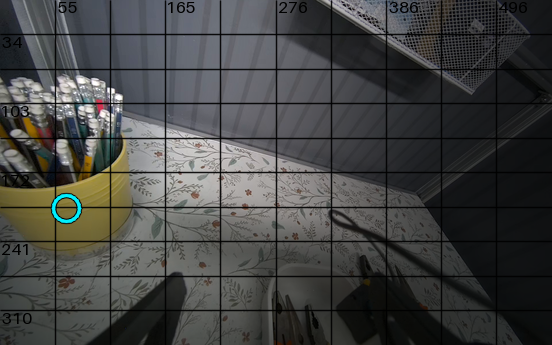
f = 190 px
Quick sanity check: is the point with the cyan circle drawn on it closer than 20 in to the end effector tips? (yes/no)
yes
